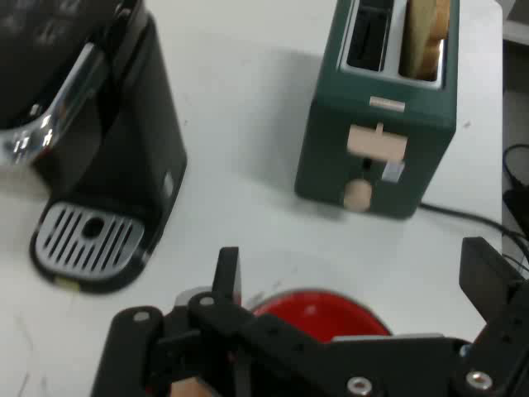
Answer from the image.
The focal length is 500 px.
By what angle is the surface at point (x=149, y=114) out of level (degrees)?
88
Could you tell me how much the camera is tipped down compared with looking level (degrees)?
57
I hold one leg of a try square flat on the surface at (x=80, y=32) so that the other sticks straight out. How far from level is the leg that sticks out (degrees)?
89
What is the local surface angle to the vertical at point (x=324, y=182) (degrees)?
2
